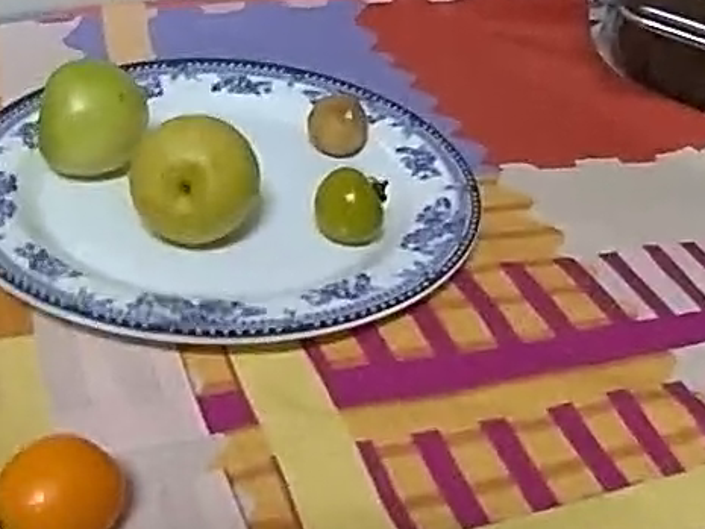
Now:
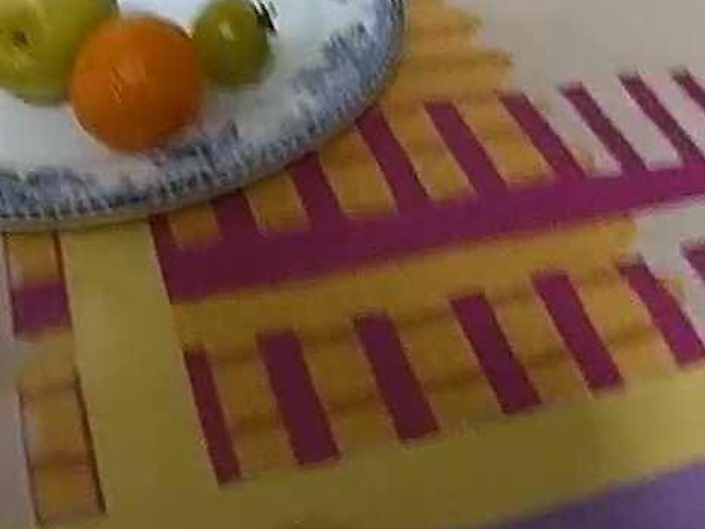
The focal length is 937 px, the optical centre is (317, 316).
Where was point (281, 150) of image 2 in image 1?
[405, 294]
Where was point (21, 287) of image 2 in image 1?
[205, 391]
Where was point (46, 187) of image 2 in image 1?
[220, 312]
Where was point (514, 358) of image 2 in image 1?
[603, 451]
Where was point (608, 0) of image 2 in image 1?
[627, 185]
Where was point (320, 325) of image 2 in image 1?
[456, 426]
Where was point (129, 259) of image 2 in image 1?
[293, 373]
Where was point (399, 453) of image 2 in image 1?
[533, 519]
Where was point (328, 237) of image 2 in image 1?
[447, 361]
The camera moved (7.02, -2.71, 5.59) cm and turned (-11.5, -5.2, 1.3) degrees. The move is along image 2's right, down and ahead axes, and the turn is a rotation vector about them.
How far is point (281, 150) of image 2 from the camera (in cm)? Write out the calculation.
In image 1: (405, 294)
Lens distortion: small
Corrected for the turn = (405, 294) rotated by (11.5, 5.2, -1.3) degrees = (493, 98)
Disparity in x = 493 − 281 = 212 px
Pixels from centre = 493 − 317 = 176 px
Depth = (focal length × move right − pixels from centre × move ahead) / disparity = (937 × 7.02 − 176 × 5.59) / 212 = (6577.74 − 983.84) / 212 = 5593.9 / 212 = 26.4 cm
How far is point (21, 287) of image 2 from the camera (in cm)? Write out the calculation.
In image 1: (205, 391)
Lens distortion: too large to triangulate
Depth ≈ 24.2 cm
